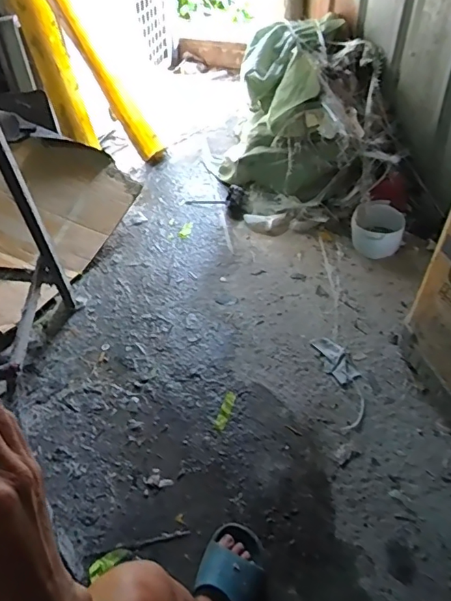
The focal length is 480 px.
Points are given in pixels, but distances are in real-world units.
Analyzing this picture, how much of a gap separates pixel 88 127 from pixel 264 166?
0.687m

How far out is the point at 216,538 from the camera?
2.926ft

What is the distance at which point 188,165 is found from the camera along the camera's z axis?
1.827 m

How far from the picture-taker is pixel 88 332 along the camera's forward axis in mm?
1275

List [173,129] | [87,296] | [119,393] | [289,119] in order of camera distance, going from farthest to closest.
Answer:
[173,129]
[289,119]
[87,296]
[119,393]

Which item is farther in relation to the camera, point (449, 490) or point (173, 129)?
point (173, 129)

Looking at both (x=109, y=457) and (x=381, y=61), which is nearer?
(x=109, y=457)

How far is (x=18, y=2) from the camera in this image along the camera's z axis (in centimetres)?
155.1

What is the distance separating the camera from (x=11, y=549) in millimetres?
223

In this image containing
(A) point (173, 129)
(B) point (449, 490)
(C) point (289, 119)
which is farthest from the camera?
(A) point (173, 129)

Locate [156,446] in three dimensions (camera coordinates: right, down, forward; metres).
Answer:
(-0.149, 0.316, 1.046)

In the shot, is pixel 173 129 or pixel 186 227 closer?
pixel 186 227

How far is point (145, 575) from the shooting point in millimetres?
473

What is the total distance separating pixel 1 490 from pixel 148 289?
1.173 metres

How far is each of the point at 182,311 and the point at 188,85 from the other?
4.814 ft

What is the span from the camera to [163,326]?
128.4 centimetres

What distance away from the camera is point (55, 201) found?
1605mm

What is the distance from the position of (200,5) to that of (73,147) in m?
1.438

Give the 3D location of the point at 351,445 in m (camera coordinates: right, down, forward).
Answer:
(0.271, 0.312, 1.038)

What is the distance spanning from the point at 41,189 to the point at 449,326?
4.280 feet

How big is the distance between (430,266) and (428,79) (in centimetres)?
71.5

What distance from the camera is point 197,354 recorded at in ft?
3.985

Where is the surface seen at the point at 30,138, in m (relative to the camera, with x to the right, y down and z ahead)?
(-0.647, -0.538, 1.602)
